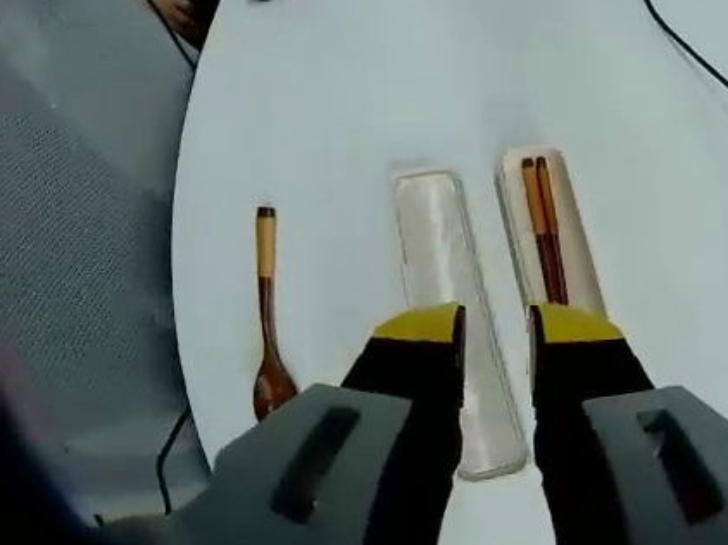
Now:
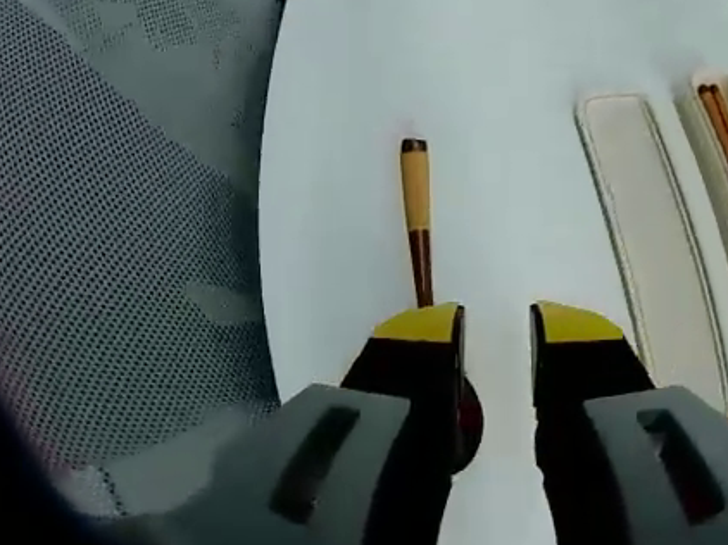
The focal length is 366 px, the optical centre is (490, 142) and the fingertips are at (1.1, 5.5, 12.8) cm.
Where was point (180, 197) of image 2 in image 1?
[118, 211]
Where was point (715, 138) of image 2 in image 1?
[527, 213]
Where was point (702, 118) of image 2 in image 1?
[519, 192]
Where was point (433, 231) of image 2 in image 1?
[276, 279]
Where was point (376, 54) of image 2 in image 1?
[253, 129]
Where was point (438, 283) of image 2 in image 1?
[277, 318]
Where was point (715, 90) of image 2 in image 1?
[540, 163]
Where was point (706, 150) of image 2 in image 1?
[518, 225]
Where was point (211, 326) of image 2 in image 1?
[134, 323]
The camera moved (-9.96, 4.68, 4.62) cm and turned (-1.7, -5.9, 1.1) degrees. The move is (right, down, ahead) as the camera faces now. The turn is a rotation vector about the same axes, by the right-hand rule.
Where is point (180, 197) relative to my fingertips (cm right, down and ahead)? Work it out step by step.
Match in image 1: (118, 211)
Lens distortion: too large to triangulate
Estimated depth ≈ 15.8 cm
Right of the camera ≈ -18.5 cm
Down from the camera ≈ 3.3 cm
From the fingertips = (right, down, depth) - fingertips = (-18.5, 3.3, 15.8) - (1.1, 5.5, 12.8) = (-19.6, -2.2, 3.0) cm
Is that point where the fingertips would close? no
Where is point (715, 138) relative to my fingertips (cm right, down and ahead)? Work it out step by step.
Match in image 1: (527, 213)
Lens distortion: too large to triangulate
Estimated depth ≈ 21.4 cm
Right of the camera ≈ 15.2 cm
Down from the camera ≈ -0.2 cm
From the fingertips = (right, down, depth) - fingertips = (15.2, -0.2, 21.4) - (1.1, 5.5, 12.8) = (14.1, -5.7, 8.6) cm
Is that point where the fingertips would close? no
